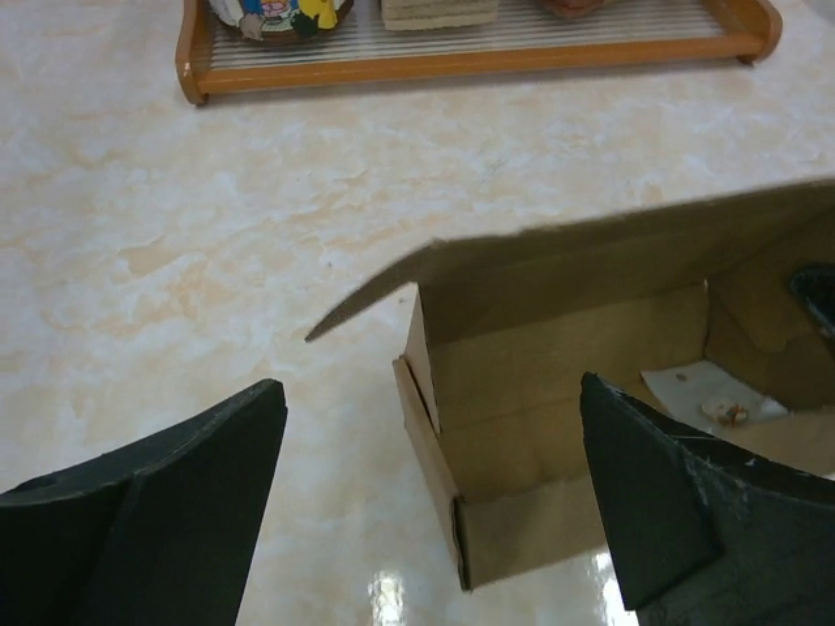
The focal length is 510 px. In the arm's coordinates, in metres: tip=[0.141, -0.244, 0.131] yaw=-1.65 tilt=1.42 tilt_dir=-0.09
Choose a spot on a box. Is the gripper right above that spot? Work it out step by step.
Box: pixel (619, 296)
Going straight down, the gripper lands at: (420, 484)
Error right in the picture ≈ 0.096 m
Error up in the picture ≈ 0.077 m
Picture right, in the arm's axes = (cos(yaw), sin(yaw)) = (cos(-1.65), sin(-1.65)) = (-0.079, -0.997)
Picture up, in the arm's axes = (-sin(yaw), cos(yaw)) = (0.997, -0.079)
Move = error right × picture right + error up × picture up = 0.096 × (-0.079, -0.997) + 0.077 × (0.997, -0.079) = (0.069, -0.102) m
Target = tip + move = (0.141, -0.244) + (0.069, -0.102) = (0.210, -0.346) m
Distance to move = √(0.069² + (-0.102)²) = 0.123 m
Lined up (within 0.02 m)? 0.123 ≥ 0.02, so no
